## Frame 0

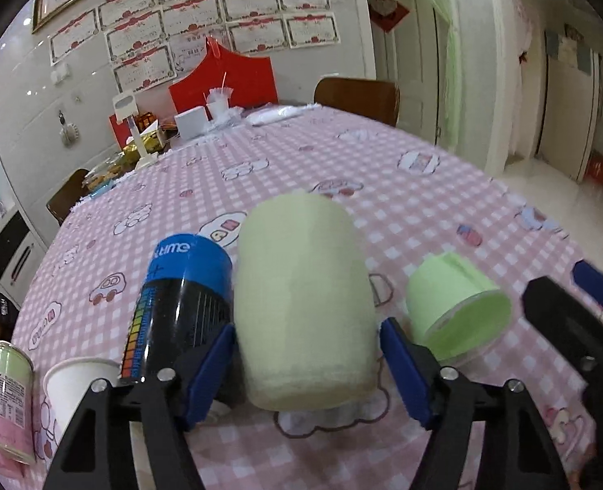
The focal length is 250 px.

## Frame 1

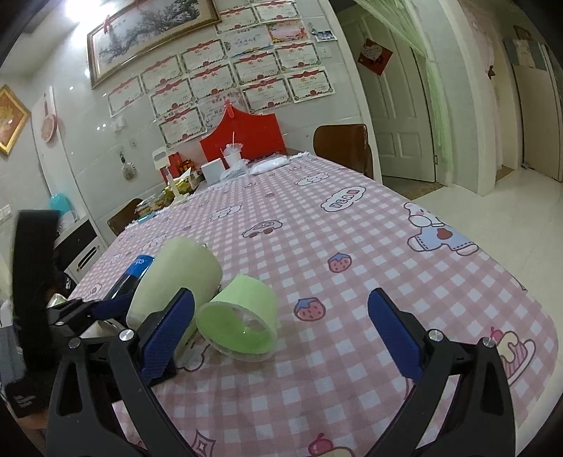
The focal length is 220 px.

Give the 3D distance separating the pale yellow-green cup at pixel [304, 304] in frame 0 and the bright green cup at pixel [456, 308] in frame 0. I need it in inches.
2.7 inches
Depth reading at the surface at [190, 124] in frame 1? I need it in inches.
43.5 inches
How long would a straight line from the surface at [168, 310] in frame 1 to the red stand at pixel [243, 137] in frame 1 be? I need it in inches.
41.6 inches
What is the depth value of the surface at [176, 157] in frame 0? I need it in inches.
21.7 inches
